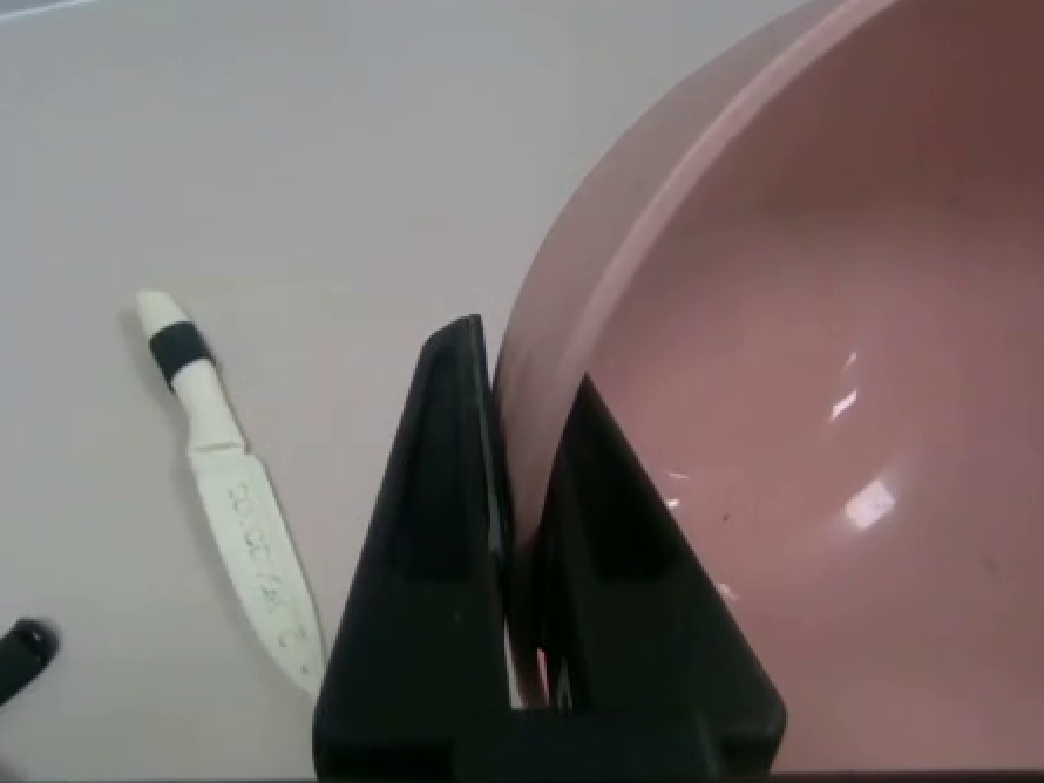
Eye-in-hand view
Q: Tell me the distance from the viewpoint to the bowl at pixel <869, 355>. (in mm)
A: About 147 mm.
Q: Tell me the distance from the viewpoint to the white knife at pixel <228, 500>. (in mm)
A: About 292 mm.
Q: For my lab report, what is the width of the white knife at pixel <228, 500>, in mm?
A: About 27 mm.
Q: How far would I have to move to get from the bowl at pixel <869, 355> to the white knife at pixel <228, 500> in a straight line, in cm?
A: About 22.4 cm.
